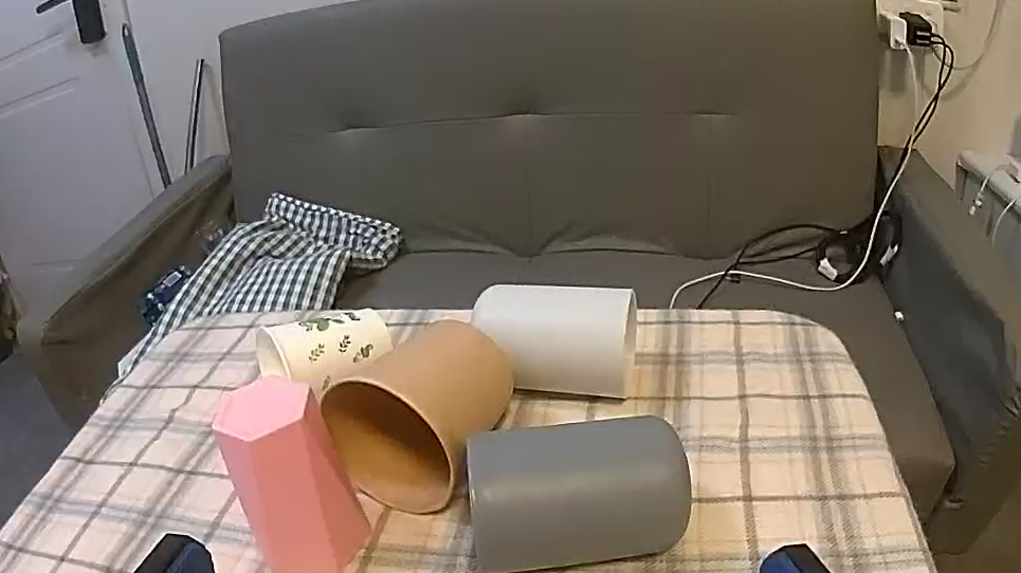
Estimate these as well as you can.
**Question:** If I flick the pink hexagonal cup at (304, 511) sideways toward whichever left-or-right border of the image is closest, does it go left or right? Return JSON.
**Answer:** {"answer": "left"}

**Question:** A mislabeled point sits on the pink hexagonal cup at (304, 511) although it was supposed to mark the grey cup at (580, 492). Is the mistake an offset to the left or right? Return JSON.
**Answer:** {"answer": "left"}

